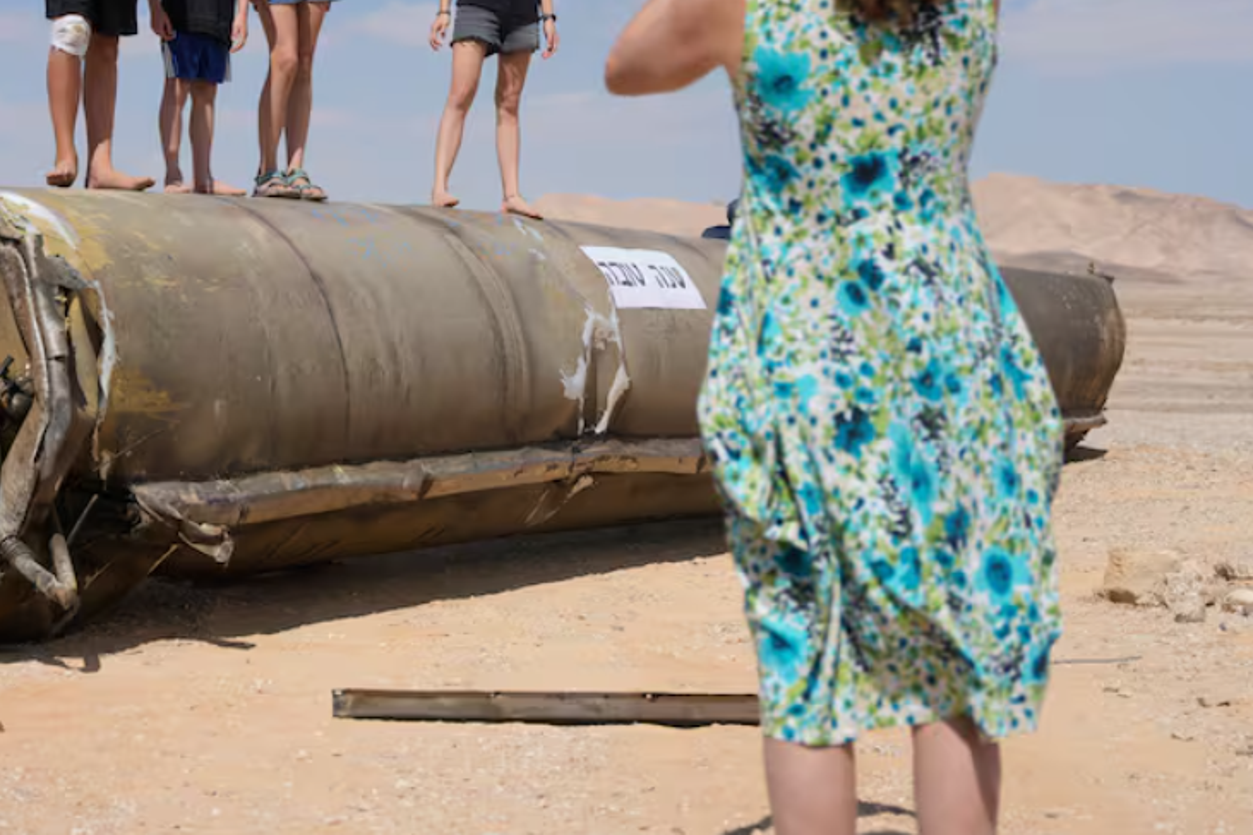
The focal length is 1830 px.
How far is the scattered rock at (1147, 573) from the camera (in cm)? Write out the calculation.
Edges: (1105, 569), (1179, 569)
Real size: about 25.1 cm
Size in pixels = 1179 - 1105 = 74 px
Depth = focal length * real size / size in pixels = 1830 * 25.1 / 74 = 620.7 cm
